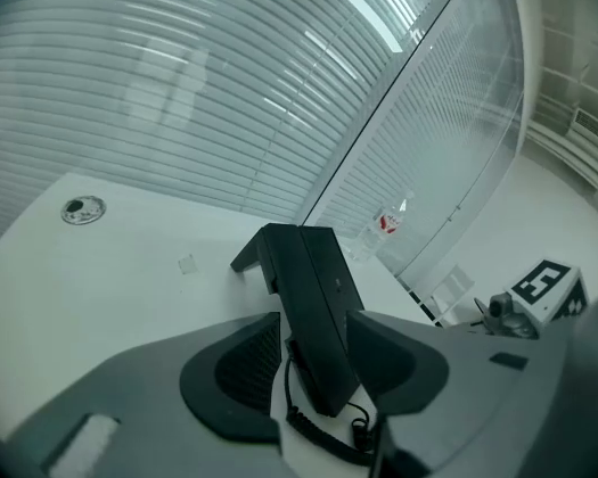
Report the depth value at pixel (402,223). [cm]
72 cm.

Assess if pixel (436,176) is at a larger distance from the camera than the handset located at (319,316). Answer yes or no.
Yes.

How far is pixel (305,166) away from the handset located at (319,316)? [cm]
33 cm.

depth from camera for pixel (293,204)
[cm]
43 cm.

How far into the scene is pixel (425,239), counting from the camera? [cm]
97 cm.

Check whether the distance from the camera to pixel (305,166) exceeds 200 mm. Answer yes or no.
Yes.

